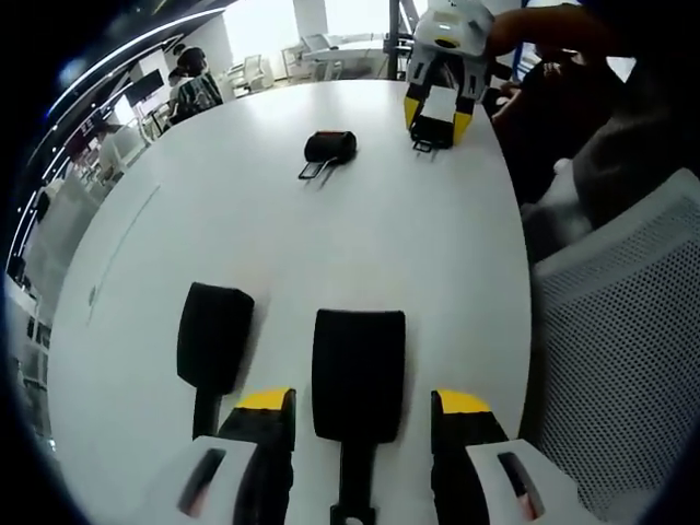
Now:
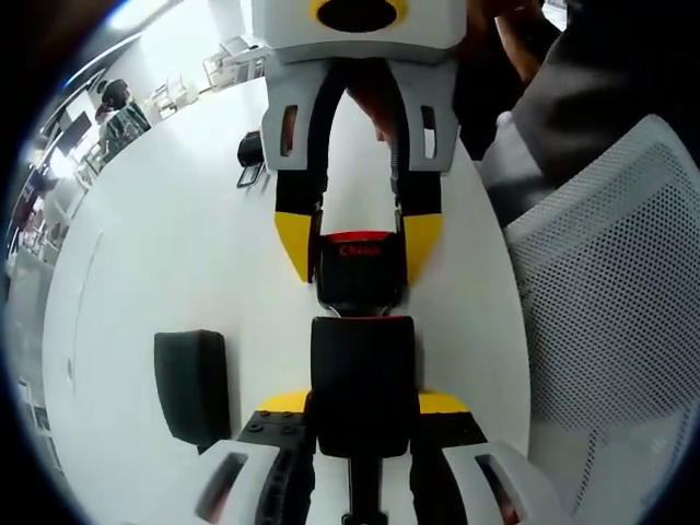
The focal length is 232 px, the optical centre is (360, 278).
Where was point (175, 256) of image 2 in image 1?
[227, 222]
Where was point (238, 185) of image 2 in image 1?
[300, 176]
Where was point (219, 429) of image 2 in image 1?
[225, 379]
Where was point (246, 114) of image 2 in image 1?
[318, 113]
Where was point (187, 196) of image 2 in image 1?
[249, 173]
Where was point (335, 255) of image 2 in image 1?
moved
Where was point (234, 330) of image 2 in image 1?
[265, 299]
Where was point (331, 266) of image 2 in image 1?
moved
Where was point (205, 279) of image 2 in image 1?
[250, 248]
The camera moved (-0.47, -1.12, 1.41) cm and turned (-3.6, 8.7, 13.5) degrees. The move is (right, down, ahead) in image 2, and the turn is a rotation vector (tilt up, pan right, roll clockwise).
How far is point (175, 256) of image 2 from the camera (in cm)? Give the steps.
In image 1: (227, 222)
Lens distortion: too large to triangulate
Depth ≈ 15.9 cm
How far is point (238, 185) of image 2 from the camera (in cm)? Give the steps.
In image 1: (300, 176)
Lens distortion: too large to triangulate
Depth ≈ 18.1 cm
